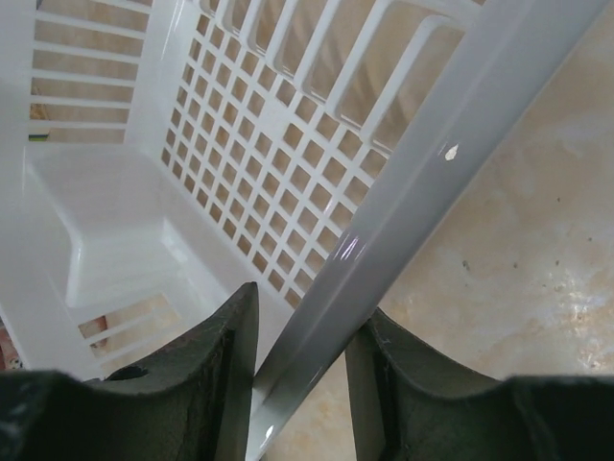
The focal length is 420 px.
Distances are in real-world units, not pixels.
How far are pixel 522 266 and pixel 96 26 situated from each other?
1.035ft

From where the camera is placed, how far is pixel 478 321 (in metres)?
0.230

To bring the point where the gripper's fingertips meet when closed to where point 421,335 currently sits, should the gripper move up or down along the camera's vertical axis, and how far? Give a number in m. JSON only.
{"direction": "down", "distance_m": 0.043}

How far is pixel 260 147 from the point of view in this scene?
0.978ft

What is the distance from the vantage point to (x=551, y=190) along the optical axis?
195 millimetres

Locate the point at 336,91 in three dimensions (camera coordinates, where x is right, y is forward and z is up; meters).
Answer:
(0.018, 0.250, 0.084)

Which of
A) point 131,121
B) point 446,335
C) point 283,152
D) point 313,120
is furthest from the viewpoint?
point 131,121

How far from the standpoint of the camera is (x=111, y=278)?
33.3 cm

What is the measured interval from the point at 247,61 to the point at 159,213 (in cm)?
13.7

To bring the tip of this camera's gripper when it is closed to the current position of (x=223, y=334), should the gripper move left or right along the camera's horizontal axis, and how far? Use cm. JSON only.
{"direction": "left", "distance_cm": 1.7}

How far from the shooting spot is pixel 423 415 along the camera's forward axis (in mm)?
47

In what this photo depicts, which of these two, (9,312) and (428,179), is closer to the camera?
(428,179)

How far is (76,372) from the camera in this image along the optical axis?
278 mm

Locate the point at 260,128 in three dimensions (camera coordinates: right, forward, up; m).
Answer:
(-0.033, 0.295, 0.072)

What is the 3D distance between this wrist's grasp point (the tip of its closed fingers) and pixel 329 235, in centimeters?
12.4

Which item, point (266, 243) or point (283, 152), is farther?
point (266, 243)

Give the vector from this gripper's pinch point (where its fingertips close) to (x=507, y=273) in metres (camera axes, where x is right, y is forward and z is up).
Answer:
(0.107, 0.066, -0.001)

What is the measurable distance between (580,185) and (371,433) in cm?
16.5

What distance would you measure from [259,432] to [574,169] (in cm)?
17.6

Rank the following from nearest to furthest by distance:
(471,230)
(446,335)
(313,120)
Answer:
(471,230) → (446,335) → (313,120)

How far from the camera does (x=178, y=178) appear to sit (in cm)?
36.4

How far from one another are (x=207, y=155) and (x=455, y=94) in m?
0.282

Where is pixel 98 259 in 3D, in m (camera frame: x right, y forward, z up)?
(-0.158, 0.314, -0.022)

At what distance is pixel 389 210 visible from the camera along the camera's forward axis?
0.090 meters

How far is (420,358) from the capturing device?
81 millimetres

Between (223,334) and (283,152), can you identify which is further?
(283,152)

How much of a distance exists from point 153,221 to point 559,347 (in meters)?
0.286
